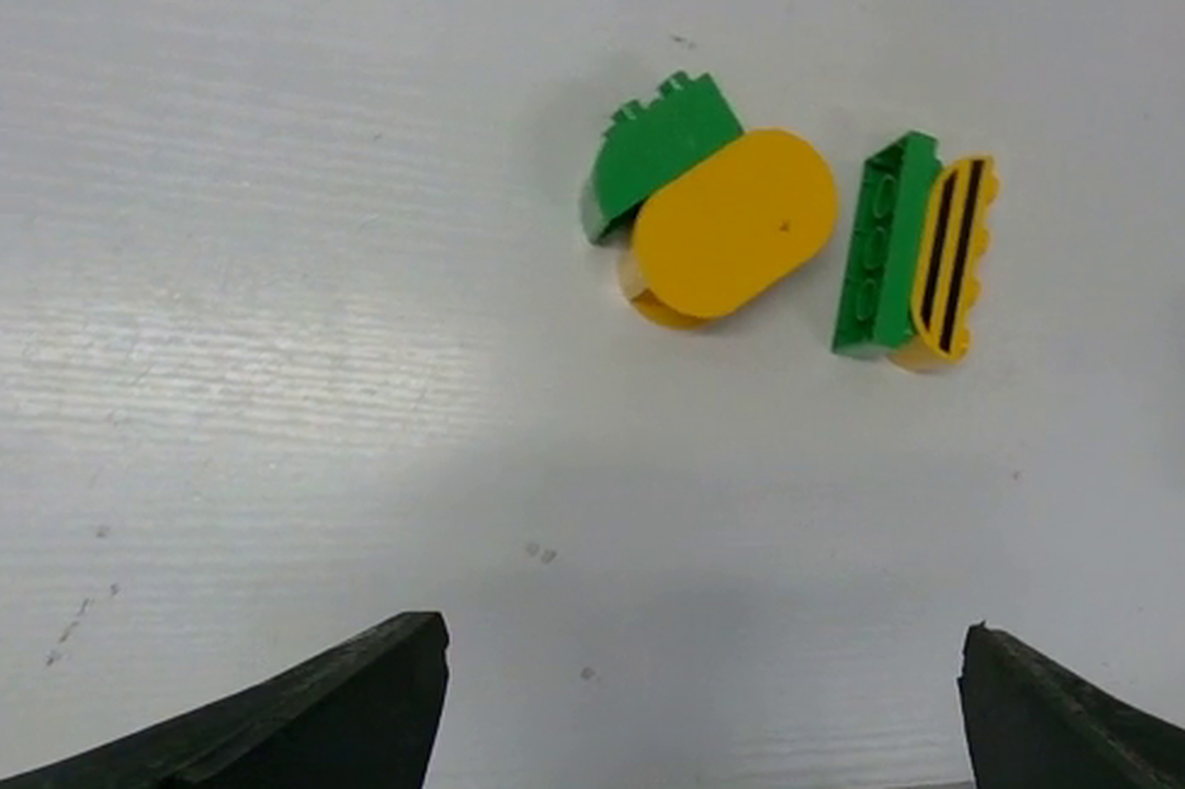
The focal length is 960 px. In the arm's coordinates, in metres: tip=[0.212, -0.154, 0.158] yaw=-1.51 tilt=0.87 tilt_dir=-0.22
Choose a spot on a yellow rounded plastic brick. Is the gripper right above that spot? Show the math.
Yellow rounded plastic brick: at (744, 219)
Where the gripper would land: (567, 563)
Error right in the image ≈ 0.044 m
Error up in the image ≈ 0.099 m
Image right, in the arm's axes = (cos(yaw), sin(yaw)) = (cos(-1.51), sin(-1.51)) = (0.061, -0.998)
Image up, in the arm's axes = (-sin(yaw), cos(yaw)) = (0.998, 0.061)
Move = error right × image right + error up × image up = 0.044 × (0.061, -0.998) + 0.099 × (0.998, 0.061) = (0.101, -0.038) m
Goal = tip + move = (0.212, -0.154) + (0.101, -0.038) = (0.313, -0.192) m
Distance to move = √(0.101² + (-0.038)²) = 0.108 m
Lined up (within 0.02 m)? 0.108 ≥ 0.02, so no
